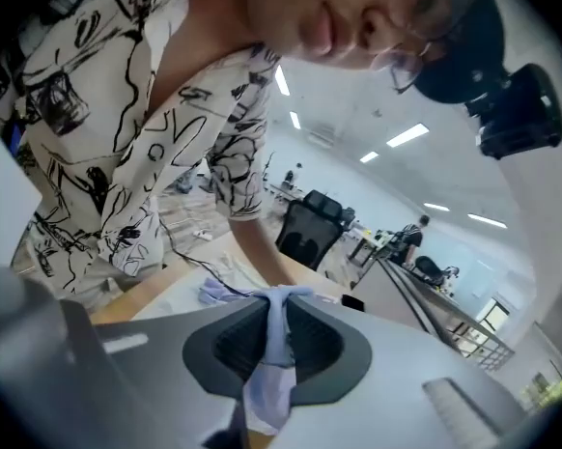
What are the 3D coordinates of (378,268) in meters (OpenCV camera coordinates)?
(0.519, 0.238, 0.681)

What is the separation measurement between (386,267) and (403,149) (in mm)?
4953

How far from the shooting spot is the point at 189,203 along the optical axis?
2.48 m

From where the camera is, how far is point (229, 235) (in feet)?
2.42

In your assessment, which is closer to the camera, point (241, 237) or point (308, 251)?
point (241, 237)

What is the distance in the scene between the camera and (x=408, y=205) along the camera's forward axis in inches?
195.07

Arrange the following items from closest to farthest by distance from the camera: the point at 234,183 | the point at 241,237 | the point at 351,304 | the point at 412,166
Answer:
the point at 234,183 → the point at 241,237 → the point at 351,304 → the point at 412,166

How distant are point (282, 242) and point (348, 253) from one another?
132.42 inches

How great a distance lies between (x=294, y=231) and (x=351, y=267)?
269.2 cm

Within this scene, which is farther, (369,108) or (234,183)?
(369,108)

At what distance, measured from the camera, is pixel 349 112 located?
320.6 centimetres

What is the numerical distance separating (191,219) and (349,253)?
3.98 m

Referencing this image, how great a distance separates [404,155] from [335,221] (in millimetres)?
4911

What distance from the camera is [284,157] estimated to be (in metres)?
5.60

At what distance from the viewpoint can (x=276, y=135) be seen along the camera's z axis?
5.52 meters

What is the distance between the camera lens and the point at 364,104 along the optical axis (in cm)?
262.8

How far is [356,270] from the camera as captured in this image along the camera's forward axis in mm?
3173

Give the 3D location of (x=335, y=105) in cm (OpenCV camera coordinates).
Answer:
(147.9, -323.5, 320.0)

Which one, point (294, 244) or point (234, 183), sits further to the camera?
point (294, 244)

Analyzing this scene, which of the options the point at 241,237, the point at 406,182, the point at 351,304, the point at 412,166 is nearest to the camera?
the point at 241,237

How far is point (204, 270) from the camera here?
46.8cm

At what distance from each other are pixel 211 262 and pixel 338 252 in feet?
12.16

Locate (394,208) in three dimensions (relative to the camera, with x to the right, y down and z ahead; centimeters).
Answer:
(468.8, -68.5, 514.4)
